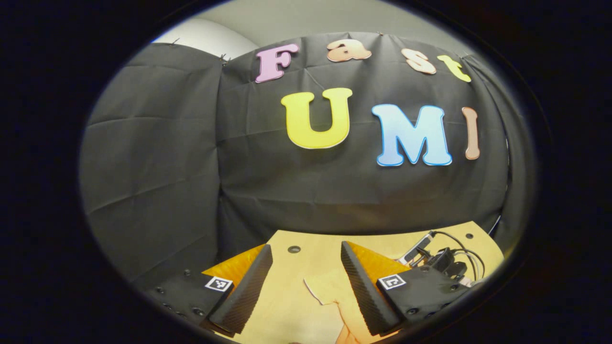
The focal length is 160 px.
Given point <221, 163> and point <196, 174>, return the one closer to the camera.
Answer: point <196, 174>
Compute the depth of point <227, 155> in camera coordinates. Give it in cm. Just the number.
Answer: 93.9
Guess how far point <401, 77> is from the lens. Give it in cm. Just the number.
Answer: 63.5
Distance from point <210, 171> to point <227, 155>? Give it in cm. Just the number.
Answer: 17.0
How far away from the viewer does point <206, 196> sit? Give it in cm. Just the number.
Answer: 81.6
Give the depth of point <200, 149> relative to the camera. Give it in cm. Just the number.
Answer: 83.6
For the log: distance between point <196, 174> and point <200, 149>? Give it in cm. Just the number.
Answer: 20.0
Checking: how far is point <210, 171> from my camera right now? Give it in cm. Just the number.
Answer: 88.8
